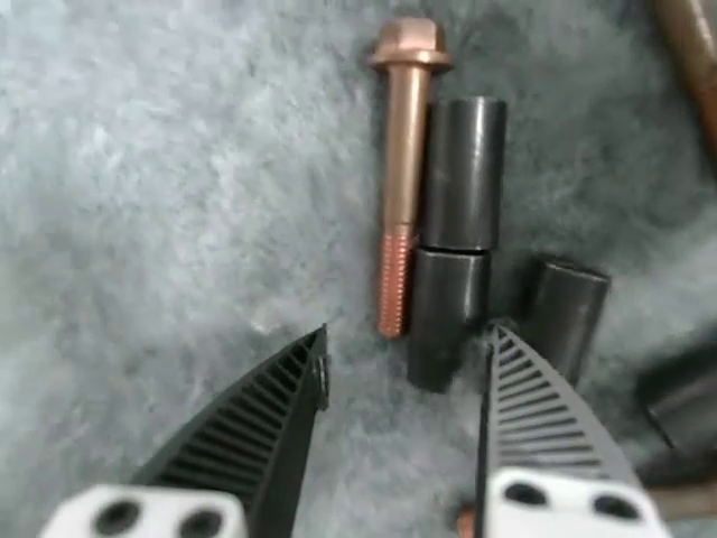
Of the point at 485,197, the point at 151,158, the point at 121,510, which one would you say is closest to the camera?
the point at 121,510

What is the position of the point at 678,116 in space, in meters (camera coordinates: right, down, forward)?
(0.073, -0.035, 0.115)

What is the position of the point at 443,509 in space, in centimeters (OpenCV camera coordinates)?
(2.4, 6.5, 13.8)

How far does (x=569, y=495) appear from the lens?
7.3cm

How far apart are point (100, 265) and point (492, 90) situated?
11.6cm

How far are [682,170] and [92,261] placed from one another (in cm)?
15.5

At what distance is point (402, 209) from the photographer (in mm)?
120

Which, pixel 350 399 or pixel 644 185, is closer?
pixel 644 185

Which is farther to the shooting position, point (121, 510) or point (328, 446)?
point (328, 446)

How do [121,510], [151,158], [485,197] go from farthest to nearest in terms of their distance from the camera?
[151,158] → [485,197] → [121,510]

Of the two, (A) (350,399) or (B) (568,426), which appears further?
(A) (350,399)

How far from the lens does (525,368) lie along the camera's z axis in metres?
0.11

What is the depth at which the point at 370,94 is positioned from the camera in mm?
125

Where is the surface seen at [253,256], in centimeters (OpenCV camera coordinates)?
(-2.8, -0.4, 13.7)

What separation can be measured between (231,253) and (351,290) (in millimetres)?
34

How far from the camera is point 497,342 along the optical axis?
4.46 inches

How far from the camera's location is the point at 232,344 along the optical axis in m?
0.14

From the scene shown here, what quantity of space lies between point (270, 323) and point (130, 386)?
0.159 feet

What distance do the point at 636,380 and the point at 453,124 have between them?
77 millimetres

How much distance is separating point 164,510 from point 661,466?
11.8 cm

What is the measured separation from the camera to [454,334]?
11.6cm

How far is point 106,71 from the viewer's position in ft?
0.45

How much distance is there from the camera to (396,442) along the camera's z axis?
138 mm
